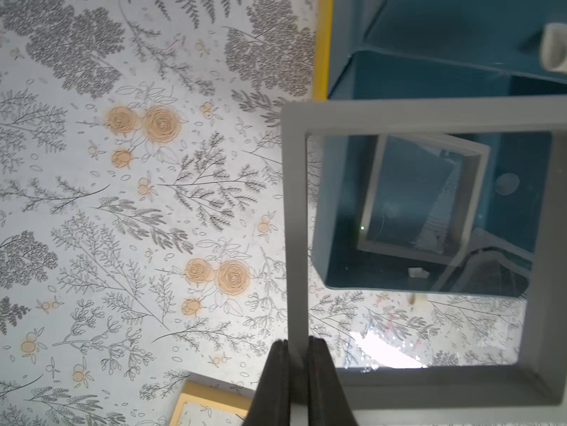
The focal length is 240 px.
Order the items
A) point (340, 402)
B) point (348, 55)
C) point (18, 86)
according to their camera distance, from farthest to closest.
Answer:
point (18, 86) > point (348, 55) > point (340, 402)

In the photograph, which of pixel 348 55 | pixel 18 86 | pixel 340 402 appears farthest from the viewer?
pixel 18 86

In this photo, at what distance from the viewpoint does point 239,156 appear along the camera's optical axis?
285 millimetres

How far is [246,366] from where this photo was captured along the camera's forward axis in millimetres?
288

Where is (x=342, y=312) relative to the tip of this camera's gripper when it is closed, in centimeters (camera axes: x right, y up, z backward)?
(7.0, -6.6, -20.2)

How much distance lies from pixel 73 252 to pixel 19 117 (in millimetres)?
144

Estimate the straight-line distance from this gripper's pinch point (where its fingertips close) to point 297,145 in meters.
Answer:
0.07

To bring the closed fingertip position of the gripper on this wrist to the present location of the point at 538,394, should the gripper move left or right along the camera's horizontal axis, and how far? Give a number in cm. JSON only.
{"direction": "right", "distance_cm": 10.5}

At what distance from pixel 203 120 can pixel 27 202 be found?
201 millimetres

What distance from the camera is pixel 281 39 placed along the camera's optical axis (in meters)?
0.29

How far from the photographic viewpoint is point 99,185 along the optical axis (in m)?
0.27

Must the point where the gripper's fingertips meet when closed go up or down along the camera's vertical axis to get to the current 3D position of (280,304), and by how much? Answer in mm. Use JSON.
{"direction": "down", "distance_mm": 54}

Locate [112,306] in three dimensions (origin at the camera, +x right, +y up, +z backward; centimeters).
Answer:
(-19.0, -9.8, -27.5)

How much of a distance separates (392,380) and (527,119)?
0.359 ft

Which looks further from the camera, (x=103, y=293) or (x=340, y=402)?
(x=103, y=293)

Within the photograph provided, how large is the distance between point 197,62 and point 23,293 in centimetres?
30.1

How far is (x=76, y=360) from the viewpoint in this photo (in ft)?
0.90

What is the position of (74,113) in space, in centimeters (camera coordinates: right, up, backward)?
(-22.6, 10.1, -27.0)

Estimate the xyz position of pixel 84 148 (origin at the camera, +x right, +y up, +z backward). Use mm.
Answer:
(-217, 65, -271)

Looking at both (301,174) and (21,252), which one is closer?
(301,174)

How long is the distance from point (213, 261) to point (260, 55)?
0.772 feet

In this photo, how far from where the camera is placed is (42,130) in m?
0.27

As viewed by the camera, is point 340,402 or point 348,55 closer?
point 340,402

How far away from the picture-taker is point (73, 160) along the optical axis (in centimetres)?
27.0

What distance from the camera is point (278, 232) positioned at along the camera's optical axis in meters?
0.29

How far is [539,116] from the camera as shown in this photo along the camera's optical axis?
74 mm

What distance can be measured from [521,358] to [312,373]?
0.11 metres
